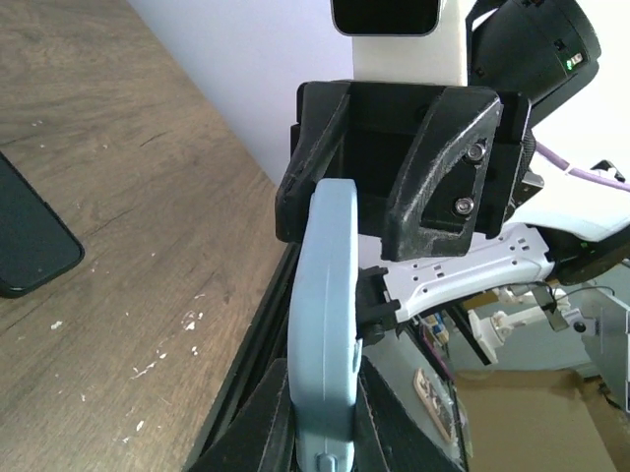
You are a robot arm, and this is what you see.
1. Left or right of the claw is the smaller black phone at (x=40, y=250)?
[A] right
[B] left
B
2. Is the gripper going to be short of the smaller black phone at (x=40, y=250) even after moving 16 inches in the direction it points?
[A] No
[B] Yes
A
